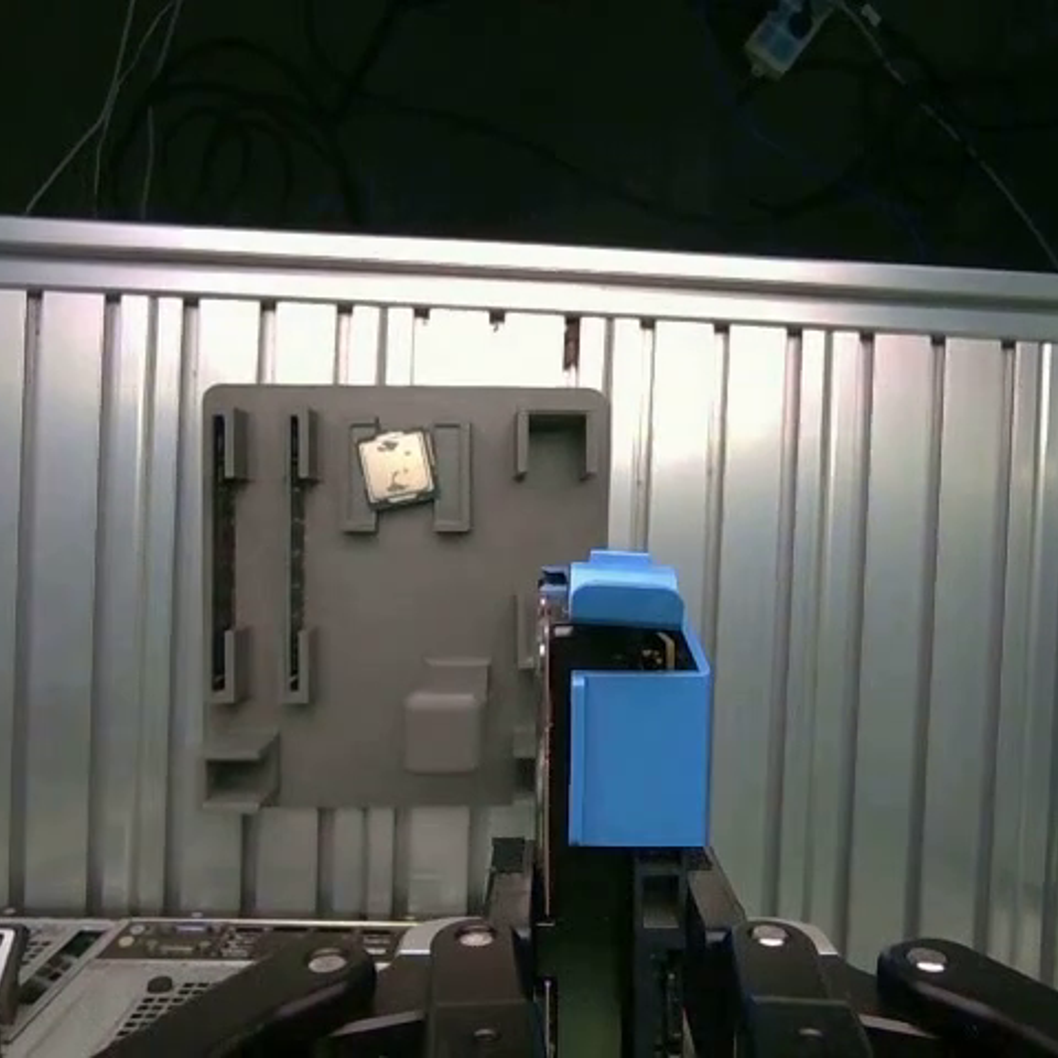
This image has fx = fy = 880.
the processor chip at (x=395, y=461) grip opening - 0.034 m
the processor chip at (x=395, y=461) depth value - 0.433 m
